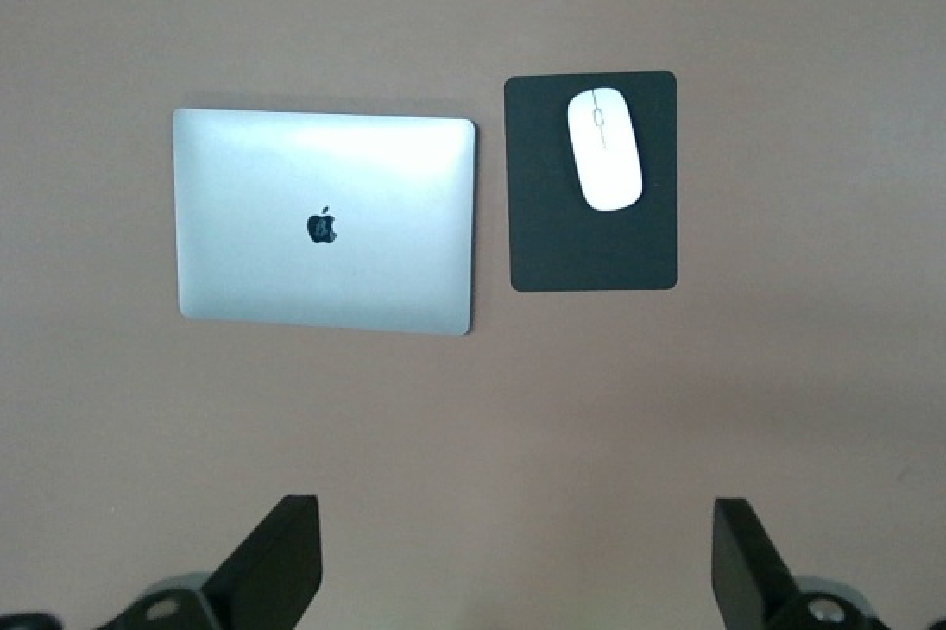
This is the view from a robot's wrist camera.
- From the camera's view, which of the two is not the rightmost: the silver laptop at (x=320, y=220) or the mouse at (x=599, y=125)?
[1] the silver laptop [2] the mouse
- 1
- If a robot planned a grasp for the silver laptop at (x=320, y=220) assuming it was the size of the mouse at (x=599, y=125), would it overestimate or underestimate the object's width?
[1] underestimate [2] overestimate
- 1
- Which would use up less space in a suitcase: the silver laptop at (x=320, y=220) or the mouse at (x=599, y=125)?
[1] the mouse [2] the silver laptop
- 1
- If the arm must grab whichever item is horizontally nearer the right edge of the image, which does it take, the mouse at (x=599, y=125) or the silver laptop at (x=320, y=220)?
[1] the silver laptop [2] the mouse
- 2
